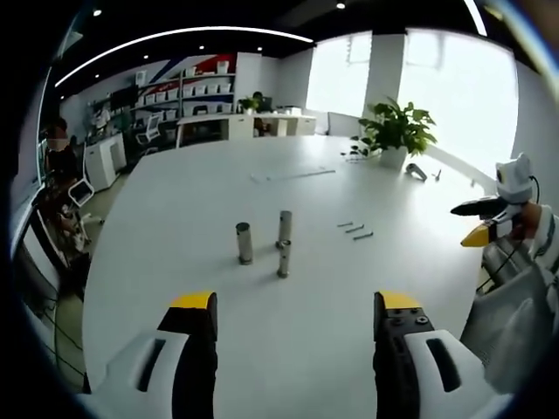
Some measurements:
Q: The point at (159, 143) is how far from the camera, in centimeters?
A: ~324.3 centimetres
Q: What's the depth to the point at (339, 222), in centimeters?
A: ~38.1 centimetres
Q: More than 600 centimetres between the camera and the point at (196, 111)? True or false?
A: false
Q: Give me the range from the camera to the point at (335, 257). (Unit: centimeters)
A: ~29.4 centimetres
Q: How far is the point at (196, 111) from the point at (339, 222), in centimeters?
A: ~510.5 centimetres
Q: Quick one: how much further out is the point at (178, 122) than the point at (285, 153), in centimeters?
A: ~139.8 centimetres
